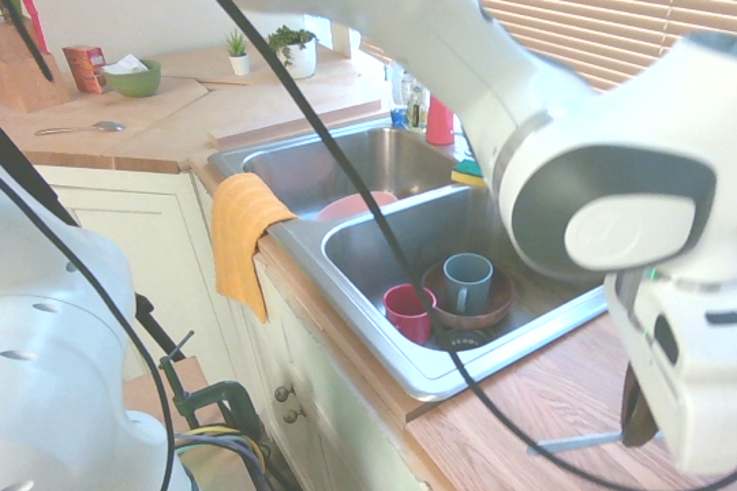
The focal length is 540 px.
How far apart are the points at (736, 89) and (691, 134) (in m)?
0.028
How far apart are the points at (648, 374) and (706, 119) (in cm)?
20.4
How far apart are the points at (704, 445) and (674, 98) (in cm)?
21.3
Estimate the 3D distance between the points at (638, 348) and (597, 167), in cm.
20.9
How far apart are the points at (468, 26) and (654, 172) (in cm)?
14.8
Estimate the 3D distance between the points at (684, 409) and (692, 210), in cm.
13.1
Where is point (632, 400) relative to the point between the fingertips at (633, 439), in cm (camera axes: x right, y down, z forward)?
-1.3, -4.4, -3.2
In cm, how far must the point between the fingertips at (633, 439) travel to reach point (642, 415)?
6.0
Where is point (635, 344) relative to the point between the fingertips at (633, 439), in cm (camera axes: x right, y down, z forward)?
-2.3, -9.6, -6.5
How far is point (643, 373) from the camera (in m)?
0.419
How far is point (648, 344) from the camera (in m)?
0.406
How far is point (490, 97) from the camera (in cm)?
36.0
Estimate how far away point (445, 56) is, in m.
0.339
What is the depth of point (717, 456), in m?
0.347
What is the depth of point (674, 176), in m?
0.272
